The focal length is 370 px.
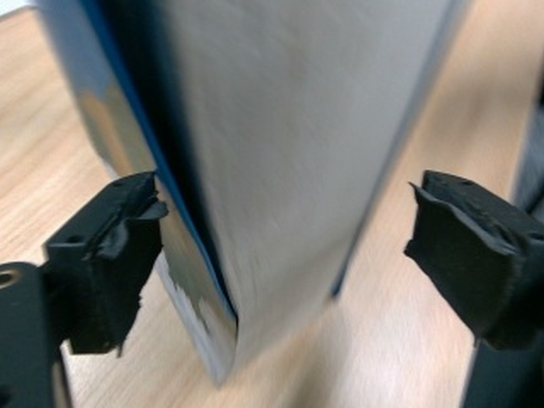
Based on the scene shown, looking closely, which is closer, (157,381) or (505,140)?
(157,381)

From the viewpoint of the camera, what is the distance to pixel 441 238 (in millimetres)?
83

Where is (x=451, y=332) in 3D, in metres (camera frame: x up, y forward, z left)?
(-0.051, 0.148, -0.072)

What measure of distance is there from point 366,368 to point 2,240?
16.2cm

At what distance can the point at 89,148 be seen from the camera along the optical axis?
0.641 ft

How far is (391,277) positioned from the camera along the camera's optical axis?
16.1cm

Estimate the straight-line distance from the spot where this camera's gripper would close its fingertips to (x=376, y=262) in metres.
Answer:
0.070

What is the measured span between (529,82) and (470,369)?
0.217 metres

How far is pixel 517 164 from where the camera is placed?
0.210 meters

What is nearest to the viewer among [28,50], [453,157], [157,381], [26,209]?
[157,381]

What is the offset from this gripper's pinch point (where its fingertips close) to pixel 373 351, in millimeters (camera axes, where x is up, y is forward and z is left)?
(-54, 30, -32)

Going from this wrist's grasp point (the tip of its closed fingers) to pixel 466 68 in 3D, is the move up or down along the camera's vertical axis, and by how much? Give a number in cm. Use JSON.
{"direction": "up", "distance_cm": 9.9}

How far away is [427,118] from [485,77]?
0.242 ft

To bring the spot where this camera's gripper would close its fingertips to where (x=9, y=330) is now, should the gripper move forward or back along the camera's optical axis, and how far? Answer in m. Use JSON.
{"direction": "back", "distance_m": 0.057}

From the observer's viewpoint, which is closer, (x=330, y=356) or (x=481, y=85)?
(x=330, y=356)

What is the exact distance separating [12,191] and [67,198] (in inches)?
1.09

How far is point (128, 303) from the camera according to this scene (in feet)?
0.264

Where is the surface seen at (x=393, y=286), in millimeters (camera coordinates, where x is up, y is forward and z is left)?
(-35, 159, -52)

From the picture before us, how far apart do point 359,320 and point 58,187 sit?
153 mm

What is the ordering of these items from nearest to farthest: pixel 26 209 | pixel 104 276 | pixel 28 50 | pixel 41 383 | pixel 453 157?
1. pixel 41 383
2. pixel 104 276
3. pixel 26 209
4. pixel 453 157
5. pixel 28 50

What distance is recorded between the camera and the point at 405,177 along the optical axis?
0.198 meters

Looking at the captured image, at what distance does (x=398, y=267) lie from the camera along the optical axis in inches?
6.47

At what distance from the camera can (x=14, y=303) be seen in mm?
60

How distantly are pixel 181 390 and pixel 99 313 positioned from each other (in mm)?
73

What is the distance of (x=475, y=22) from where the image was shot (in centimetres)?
31.1

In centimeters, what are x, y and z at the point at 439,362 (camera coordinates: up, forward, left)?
(-6.0, 14.1, -6.4)

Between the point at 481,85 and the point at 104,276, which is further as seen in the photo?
the point at 481,85
